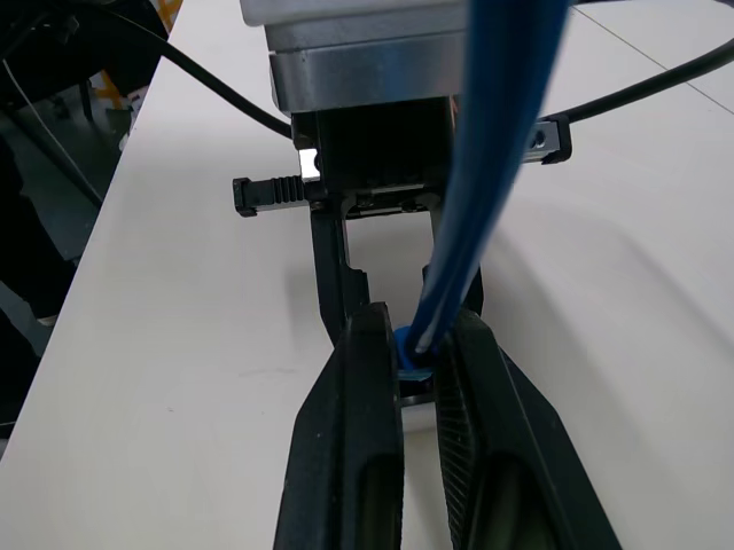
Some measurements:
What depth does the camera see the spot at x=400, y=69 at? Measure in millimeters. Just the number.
86
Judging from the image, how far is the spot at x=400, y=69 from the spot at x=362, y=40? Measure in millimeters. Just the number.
9
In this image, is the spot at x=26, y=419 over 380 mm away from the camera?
Nope
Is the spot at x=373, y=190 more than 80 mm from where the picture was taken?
Yep
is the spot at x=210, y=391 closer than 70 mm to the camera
Nope
